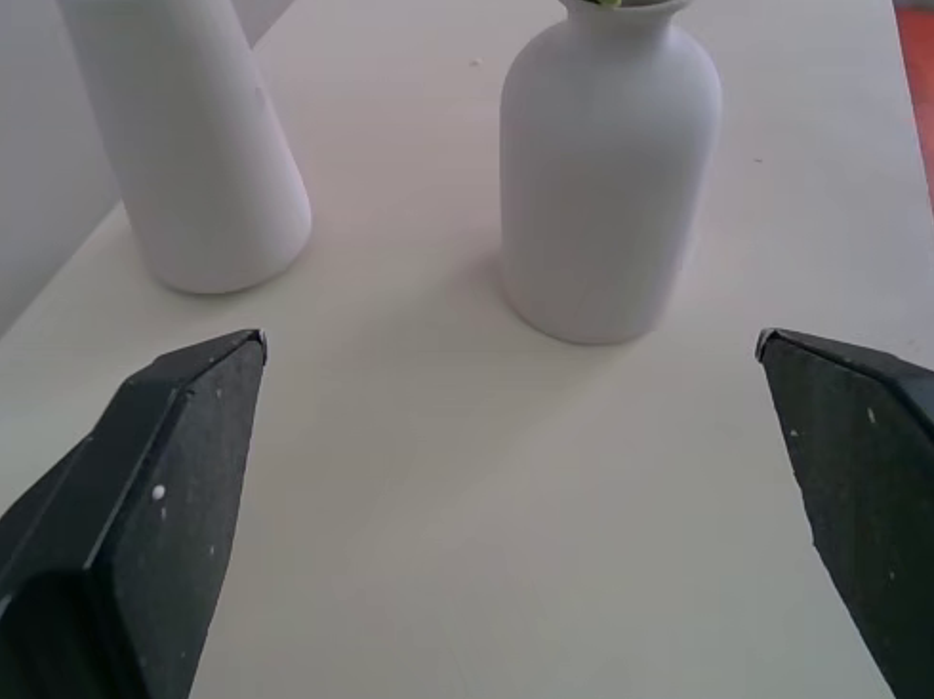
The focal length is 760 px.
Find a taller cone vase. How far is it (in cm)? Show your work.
Location: (185, 109)
Opposite edges: (101, 139), (261, 83)
Size in the image = √((261 - 101)² + (139 - 83)²) = 170 px
True size ≈ 6.6 cm
Depth = focal length · true size / size in the image = 760 · 6.6 / 170 = 29.5 cm
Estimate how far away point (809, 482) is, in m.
0.092
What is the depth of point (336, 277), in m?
0.344
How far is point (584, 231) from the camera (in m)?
0.265
